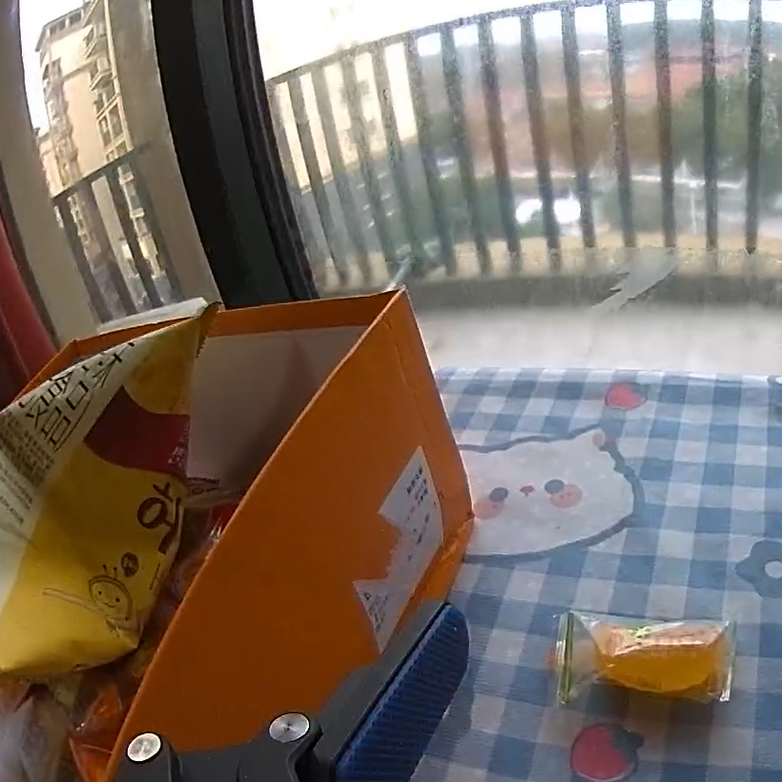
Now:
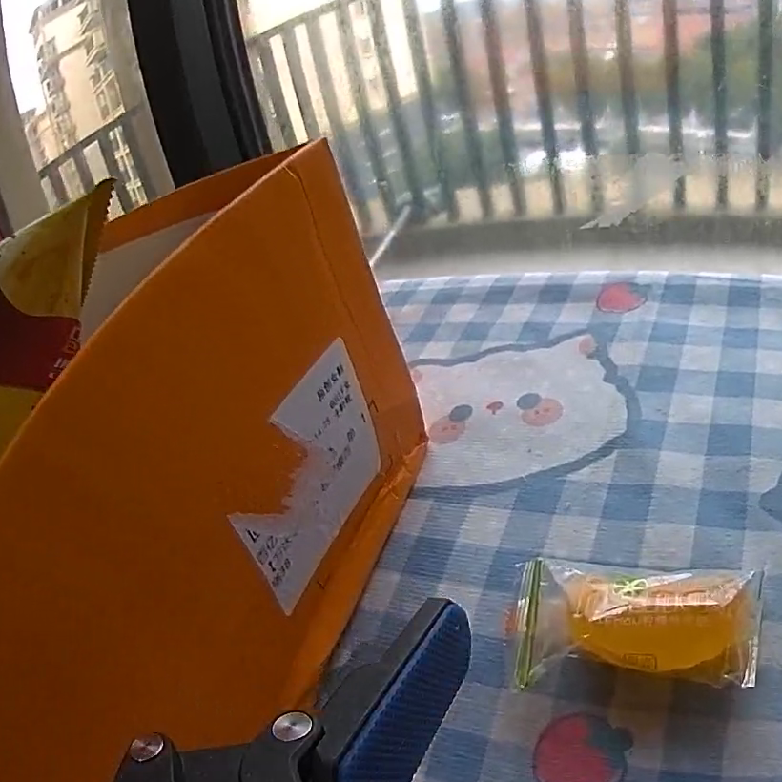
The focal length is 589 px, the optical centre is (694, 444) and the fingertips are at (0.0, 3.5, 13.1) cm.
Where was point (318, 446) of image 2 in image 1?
[407, 528]
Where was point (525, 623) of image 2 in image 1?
[563, 658]
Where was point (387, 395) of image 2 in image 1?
[450, 486]
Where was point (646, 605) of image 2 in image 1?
[652, 645]
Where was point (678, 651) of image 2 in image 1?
[675, 677]
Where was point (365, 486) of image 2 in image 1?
[432, 555]
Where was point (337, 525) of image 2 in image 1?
[414, 585]
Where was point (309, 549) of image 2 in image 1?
[397, 603]
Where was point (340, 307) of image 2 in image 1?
[420, 423]
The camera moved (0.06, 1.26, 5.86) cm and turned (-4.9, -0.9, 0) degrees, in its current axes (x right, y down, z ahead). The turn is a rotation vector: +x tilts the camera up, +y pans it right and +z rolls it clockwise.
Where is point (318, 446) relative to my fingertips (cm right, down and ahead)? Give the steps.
Same point in image 1: (407, 528)
Lens distortion: too large to triangulate
Estimated depth ≈ 12.9 cm
Right of the camera ≈ -9.7 cm
Down from the camera ≈ 0.1 cm
Offset = (right, down, depth) − fingertips = (-9.7, 0.1, 12.9) − (0.0, 3.5, 13.1) = (-9.7, -3.4, -0.2) cm
Between the fingers? no
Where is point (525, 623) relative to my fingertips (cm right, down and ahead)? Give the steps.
Same point in image 1: (563, 658)
Lens distortion: noticeable, but triangulation still works here
Corrected for the turn = (563, 658) rotated by (4.9, 0.9, 0) degrees = (576, 602)
Parallax in x = 576 − 525 = 51 px
Pixels from centre = 576 − 694 = -118 px
Depth = (focal length × move right − pixels from centre × move ahead) ÷ parallax = (589 × 0.06 − (-118) × 5.86) ÷ 51 = (35.34 − (-691.48)) ÷ 51 = 726.82 ÷ 51 = 14.3 cm
Right of the camera ≈ -4.3 cm
Down from the camera ≈ 4.6 cm
Offset = (right, down, depth) − fingertips = (-4.3, 4.6, 14.3) − (0.0, 3.5, 13.1) = (-4.3, 1.1, 1.2) cm
Between the fingers? maybe
